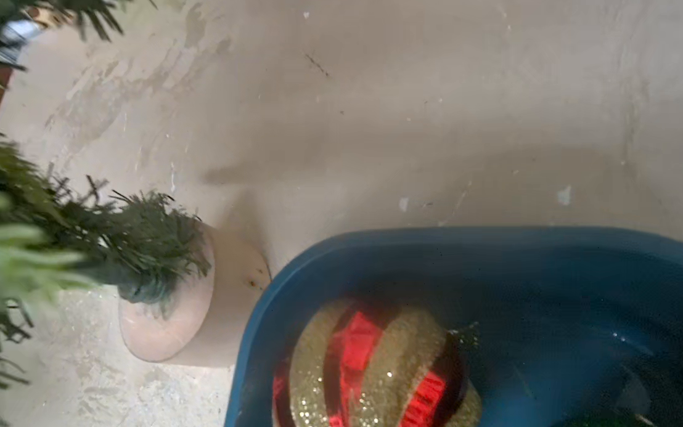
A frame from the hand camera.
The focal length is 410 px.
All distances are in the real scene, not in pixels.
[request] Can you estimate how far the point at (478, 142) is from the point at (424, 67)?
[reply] 5.7 cm
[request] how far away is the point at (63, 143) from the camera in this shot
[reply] 42.9 cm
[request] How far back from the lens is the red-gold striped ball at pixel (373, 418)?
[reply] 11.9 cm
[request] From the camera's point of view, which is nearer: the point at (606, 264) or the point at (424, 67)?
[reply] The point at (606, 264)
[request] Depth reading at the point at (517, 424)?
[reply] 16.4 cm
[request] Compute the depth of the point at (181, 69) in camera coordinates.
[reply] 36.6 cm
